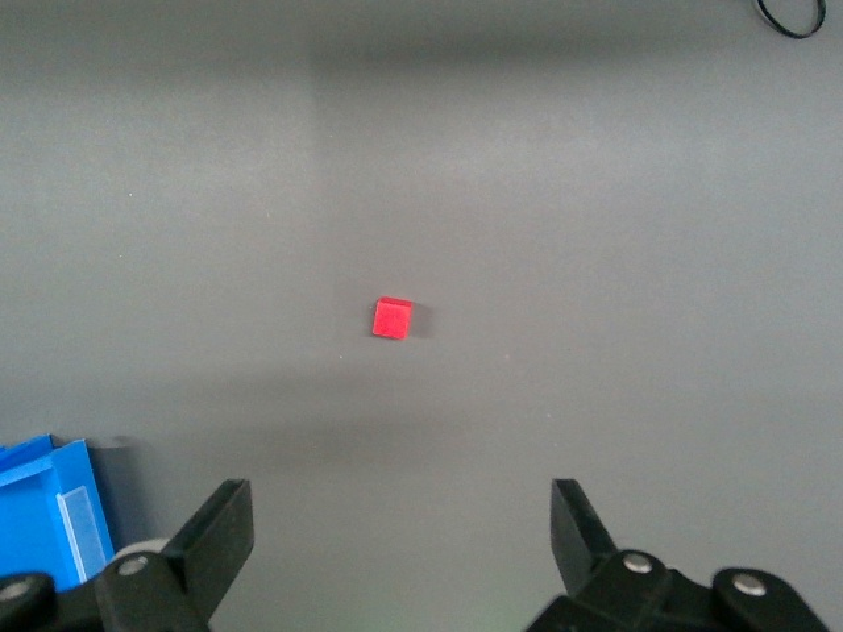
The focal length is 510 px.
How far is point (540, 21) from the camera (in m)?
0.515
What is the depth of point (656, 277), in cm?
56.1
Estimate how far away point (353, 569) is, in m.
0.640
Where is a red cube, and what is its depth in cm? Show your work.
Location: (393, 312)
Edges: (389, 337), (395, 299)
Apparent size = √((395 − 389)² + (337 − 299)²) = 38 px
Actual size ≈ 4.4 cm
Distance from the camera = focal length × actual size ÷ apparent size = 510 × 4.4 ÷ 38 = 59.1 cm
